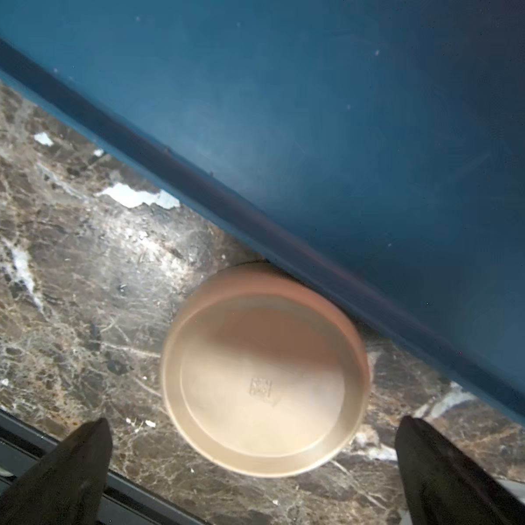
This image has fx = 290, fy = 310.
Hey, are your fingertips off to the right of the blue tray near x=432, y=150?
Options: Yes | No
No

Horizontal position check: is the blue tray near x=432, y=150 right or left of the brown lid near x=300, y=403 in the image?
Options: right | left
right

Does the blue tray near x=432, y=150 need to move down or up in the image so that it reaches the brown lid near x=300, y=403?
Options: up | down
down

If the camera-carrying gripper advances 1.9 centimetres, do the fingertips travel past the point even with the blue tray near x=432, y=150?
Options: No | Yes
No

